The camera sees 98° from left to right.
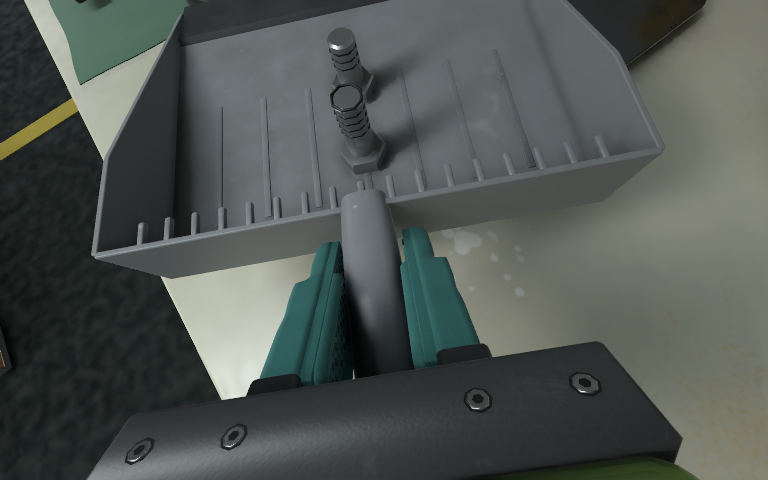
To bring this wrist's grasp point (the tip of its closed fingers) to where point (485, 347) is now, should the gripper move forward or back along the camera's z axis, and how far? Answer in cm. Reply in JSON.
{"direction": "back", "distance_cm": 7.6}

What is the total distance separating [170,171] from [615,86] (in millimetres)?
243

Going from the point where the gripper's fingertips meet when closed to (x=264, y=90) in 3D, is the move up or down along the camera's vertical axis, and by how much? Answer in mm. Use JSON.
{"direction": "up", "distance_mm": 108}

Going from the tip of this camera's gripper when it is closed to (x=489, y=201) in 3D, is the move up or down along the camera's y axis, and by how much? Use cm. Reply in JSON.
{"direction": "up", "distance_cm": 2.7}

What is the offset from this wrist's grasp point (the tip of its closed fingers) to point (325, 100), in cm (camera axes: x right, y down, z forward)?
(-3.4, -9.8, 6.0)

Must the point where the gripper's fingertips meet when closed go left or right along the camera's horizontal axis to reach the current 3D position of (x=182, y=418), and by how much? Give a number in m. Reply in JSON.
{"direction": "left", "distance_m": 0.036}

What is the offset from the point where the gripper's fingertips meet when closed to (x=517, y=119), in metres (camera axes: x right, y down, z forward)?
(0.080, -0.079, 0.039)

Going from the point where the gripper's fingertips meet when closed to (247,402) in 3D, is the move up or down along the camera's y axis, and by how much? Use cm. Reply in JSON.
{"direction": "down", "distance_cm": 2.2}

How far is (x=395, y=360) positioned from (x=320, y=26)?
0.23m

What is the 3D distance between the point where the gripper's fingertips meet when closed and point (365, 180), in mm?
59

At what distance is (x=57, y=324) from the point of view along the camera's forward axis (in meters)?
1.28

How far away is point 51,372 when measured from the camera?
48.26 inches

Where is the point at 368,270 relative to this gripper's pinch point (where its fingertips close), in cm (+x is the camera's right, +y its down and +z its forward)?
(-0.2, 0.2, -2.9)

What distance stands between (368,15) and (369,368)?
0.23m

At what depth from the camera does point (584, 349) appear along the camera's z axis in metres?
0.06

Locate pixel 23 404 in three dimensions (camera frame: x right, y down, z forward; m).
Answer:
(-1.293, 0.590, 1.202)

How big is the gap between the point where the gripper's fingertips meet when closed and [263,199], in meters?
0.09

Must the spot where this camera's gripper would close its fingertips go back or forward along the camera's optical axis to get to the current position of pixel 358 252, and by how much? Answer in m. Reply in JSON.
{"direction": "back", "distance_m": 0.026}

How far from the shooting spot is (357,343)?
117mm

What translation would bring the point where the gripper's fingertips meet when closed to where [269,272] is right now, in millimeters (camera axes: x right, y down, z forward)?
(-92, 17, 125)
